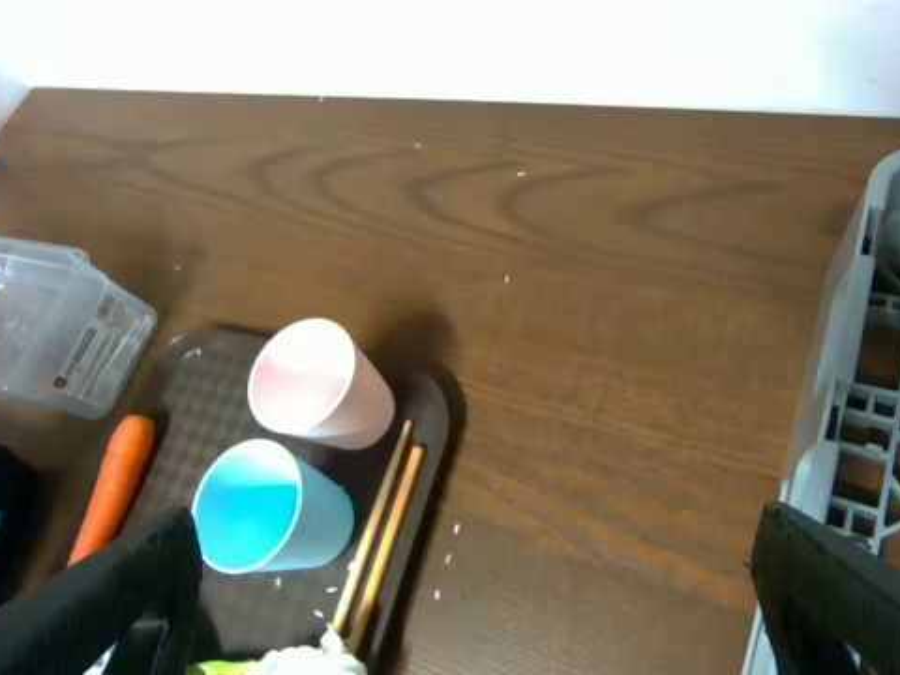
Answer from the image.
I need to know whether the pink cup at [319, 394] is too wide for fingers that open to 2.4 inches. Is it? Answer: yes
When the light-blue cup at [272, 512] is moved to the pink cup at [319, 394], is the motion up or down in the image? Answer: up
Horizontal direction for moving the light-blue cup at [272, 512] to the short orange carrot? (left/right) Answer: left
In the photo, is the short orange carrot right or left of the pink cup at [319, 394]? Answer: left
